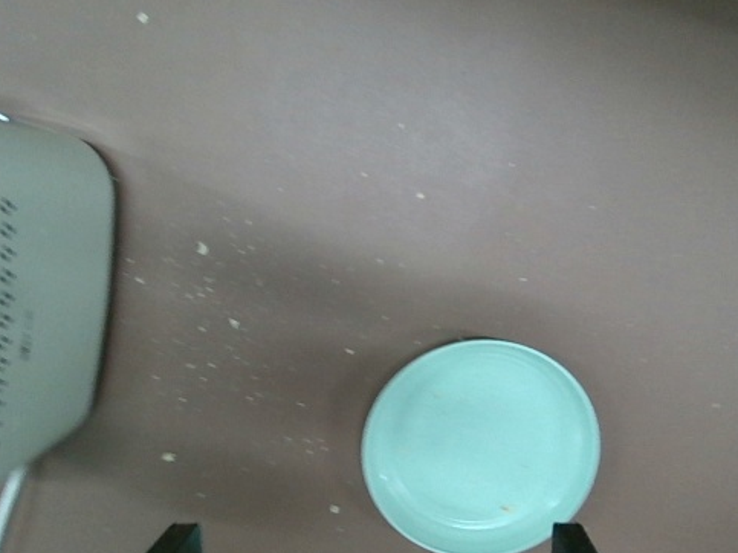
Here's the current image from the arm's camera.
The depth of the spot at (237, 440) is 20.4 inches.
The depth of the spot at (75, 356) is 17.9 inches.
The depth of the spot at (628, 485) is 20.1 inches.
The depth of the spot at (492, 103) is 18.5 inches.
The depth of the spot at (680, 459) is 19.9 inches.
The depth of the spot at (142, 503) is 20.8 inches.
